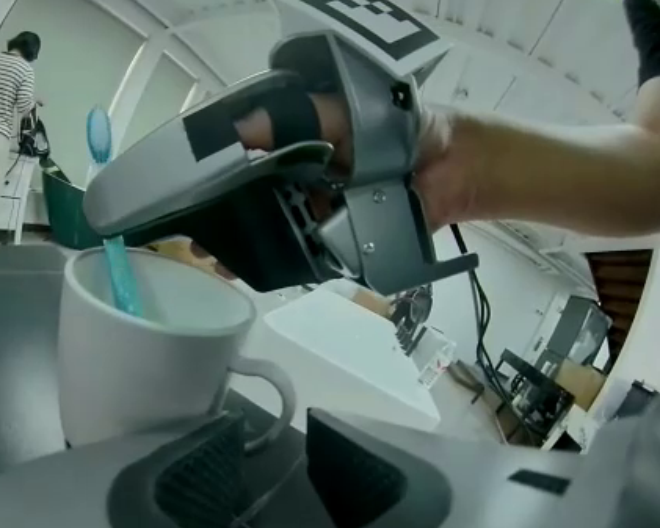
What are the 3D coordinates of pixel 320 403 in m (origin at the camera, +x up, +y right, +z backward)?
(-0.491, -0.017, -0.754)

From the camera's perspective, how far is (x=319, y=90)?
0.108 m

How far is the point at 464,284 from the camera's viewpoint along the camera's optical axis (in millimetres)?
4331

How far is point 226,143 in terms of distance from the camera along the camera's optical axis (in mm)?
95

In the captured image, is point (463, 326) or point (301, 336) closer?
point (301, 336)

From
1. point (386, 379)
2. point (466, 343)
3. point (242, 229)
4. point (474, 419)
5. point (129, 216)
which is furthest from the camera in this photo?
point (466, 343)

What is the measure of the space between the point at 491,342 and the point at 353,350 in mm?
4620

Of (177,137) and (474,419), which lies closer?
(177,137)

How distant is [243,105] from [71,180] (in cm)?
329.9

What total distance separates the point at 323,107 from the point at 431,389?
3277 millimetres

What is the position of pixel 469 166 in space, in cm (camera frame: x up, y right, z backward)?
(6.4, 9.2, -14.8)

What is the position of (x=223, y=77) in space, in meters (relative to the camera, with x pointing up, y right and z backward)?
(2.804, -1.388, -2.813)

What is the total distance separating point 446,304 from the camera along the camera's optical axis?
437.5cm

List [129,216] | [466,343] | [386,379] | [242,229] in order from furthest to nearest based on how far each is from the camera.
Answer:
1. [466,343]
2. [386,379]
3. [242,229]
4. [129,216]

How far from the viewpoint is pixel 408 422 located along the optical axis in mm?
712

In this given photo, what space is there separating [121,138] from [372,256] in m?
3.395

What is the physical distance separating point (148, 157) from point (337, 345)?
0.944 metres

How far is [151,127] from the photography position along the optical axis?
2.391 metres

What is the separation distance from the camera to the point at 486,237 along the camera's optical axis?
14.031 feet

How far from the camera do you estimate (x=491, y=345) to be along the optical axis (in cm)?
422.6

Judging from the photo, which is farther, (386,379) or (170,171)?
(386,379)

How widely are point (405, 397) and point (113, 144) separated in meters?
3.508

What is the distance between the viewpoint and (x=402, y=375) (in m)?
0.960
